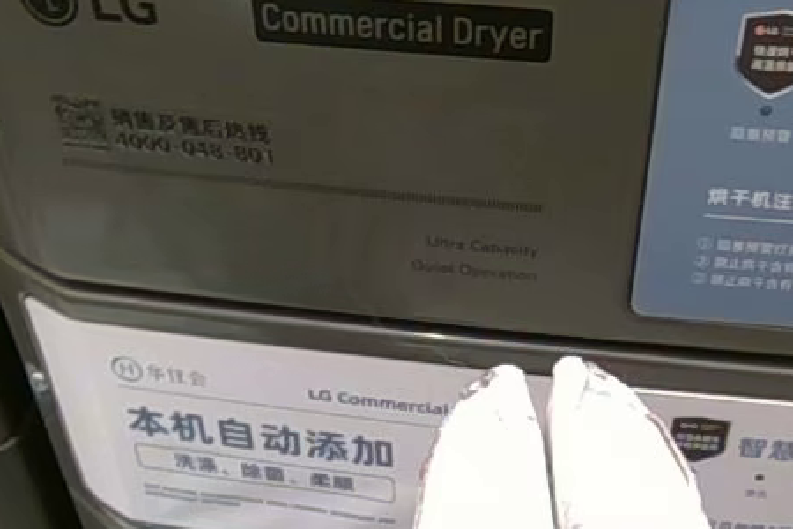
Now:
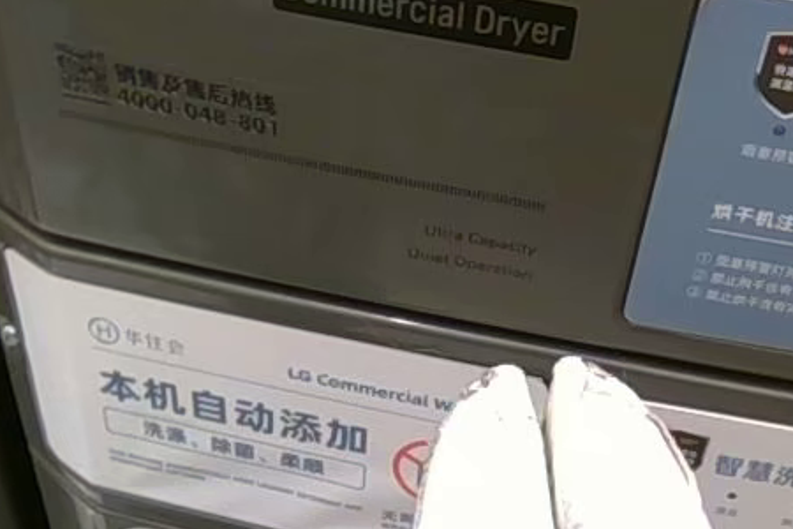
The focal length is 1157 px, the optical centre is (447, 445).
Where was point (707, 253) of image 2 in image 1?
[707, 238]
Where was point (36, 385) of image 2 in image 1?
[68, 427]
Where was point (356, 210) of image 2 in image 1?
[358, 229]
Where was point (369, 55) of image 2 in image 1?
[353, 76]
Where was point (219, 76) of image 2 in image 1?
[211, 111]
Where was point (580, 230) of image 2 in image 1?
[579, 227]
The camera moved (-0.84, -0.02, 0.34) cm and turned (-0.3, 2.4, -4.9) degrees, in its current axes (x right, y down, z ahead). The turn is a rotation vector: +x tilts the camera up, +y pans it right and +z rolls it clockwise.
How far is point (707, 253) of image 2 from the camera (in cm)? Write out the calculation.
Same point in image 1: (707, 238)
Lens distortion: small
Without the rotation = (707, 238) rotated by (0.3, -2.4, 4.9) degrees = (674, 254)
Disparity in x = 674 - 707 = -33 px
Pixels from centre = 674 - 447 = 227 px
Depth = (focal length × move right - pixels from centre × move ahead) / disparity = (1157 × (-0.84) - 227 × 0.34) / (-33) = (-971.88 - 77.18) / (-33) = -1049.06 / (-33) = 31.8 cm
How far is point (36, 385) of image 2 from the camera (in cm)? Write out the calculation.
Same point in image 1: (68, 427)
Lens distortion: small
Without the rotation = (68, 427) rotated by (0.3, -2.4, 4.9) degrees = (17, 386)
Disparity in x = 17 - 36 = -19 px
Pixels from centre = 17 - 447 = -430 px
Depth = (focal length × move right - pixels from centre × move ahead) / disparity = (1157 × (-0.84) - (-430) × 0.34) / (-19) = (-971.88 - (-146.2)) / (-19) = -825.68 / (-19) = 43.5 cm
